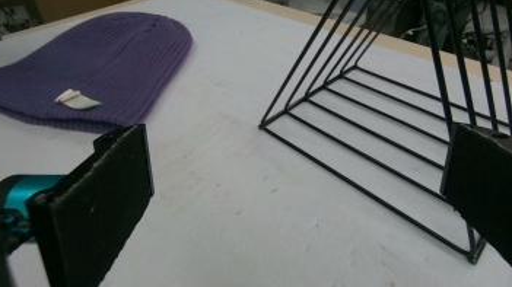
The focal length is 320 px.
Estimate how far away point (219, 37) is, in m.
0.477
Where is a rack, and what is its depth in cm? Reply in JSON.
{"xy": [406, 124], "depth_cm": 29.4}
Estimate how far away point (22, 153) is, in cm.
29.0
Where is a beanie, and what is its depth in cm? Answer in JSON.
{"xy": [92, 70], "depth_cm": 38.7}
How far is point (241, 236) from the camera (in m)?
0.213
